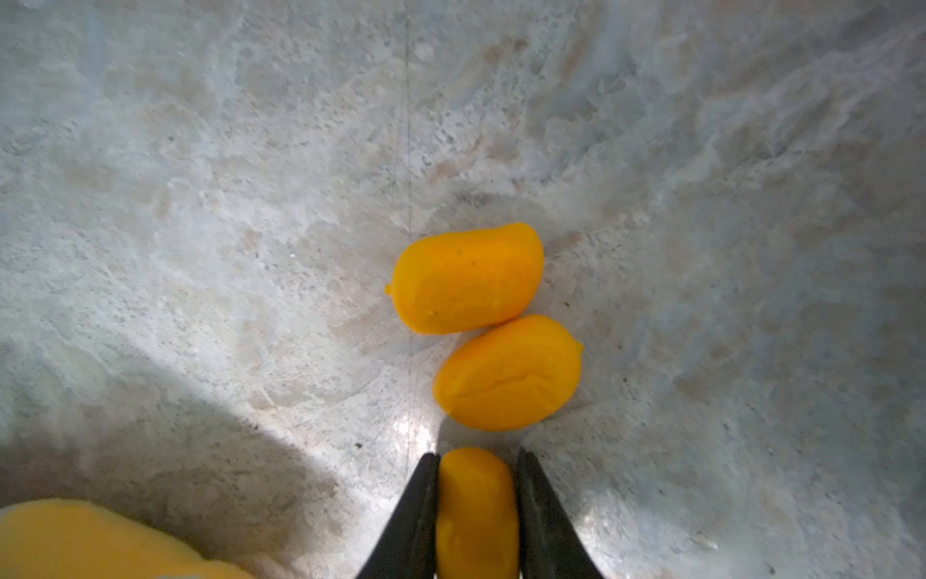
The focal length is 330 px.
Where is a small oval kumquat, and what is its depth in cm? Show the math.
Location: (476, 505)
Edge pixels: (438, 513), (517, 513)
Apparent size = 517 − 438 = 79 px
True size ≈ 1.9 cm
Distance = focal length × true size / apparent size = 330 × 1.9 / 79 = 7.9 cm
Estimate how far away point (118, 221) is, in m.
0.110
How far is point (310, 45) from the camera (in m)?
0.097
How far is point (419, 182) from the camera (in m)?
0.095
